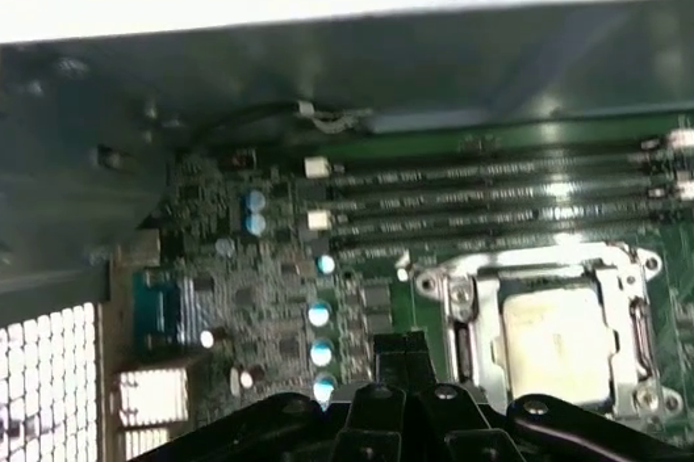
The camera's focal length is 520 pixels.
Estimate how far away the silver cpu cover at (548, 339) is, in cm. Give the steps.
True size ≈ 8.2 cm
Edges: (447, 351), (651, 328)
Size in the image = √((651 − 447)² + (351 − 328)²) = 205 px
Distance from the camera = focal length × true size / size in the image = 520 × 8.2 / 205 = 20.8 cm
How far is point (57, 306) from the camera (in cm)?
15.2
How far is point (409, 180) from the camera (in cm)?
21.8
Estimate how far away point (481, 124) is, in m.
0.221
